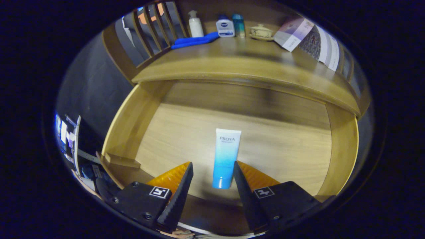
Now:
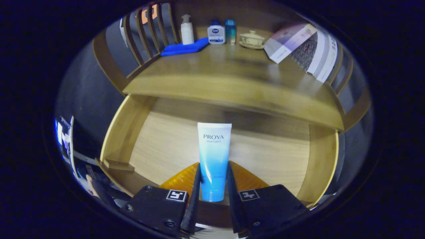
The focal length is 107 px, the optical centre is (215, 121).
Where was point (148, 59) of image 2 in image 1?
[159, 52]
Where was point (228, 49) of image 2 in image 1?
[239, 41]
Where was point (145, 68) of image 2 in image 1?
[156, 59]
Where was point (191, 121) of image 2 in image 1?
[205, 110]
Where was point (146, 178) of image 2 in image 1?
[152, 175]
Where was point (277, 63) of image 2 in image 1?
[290, 51]
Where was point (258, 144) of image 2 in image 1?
[281, 133]
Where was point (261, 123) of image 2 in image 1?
[281, 111]
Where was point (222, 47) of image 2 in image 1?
[233, 40]
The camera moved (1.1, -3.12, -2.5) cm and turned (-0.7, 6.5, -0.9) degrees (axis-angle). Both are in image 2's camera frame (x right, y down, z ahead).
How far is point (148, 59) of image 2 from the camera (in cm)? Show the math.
Match in image 1: (159, 52)
Lens distortion: too large to triangulate
Depth ≈ 22.8 cm
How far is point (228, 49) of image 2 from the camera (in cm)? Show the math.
Match in image 1: (239, 41)
Lens distortion: too large to triangulate
Depth ≈ 25.6 cm
